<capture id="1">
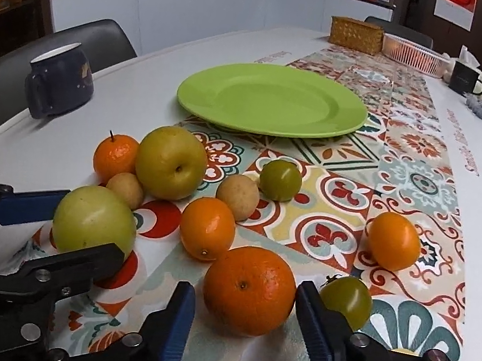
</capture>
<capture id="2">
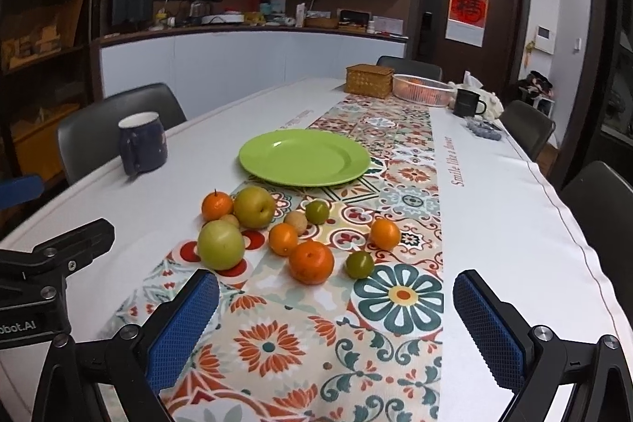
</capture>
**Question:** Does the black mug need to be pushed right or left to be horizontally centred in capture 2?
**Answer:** Right

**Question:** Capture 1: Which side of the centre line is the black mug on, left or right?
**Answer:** Left

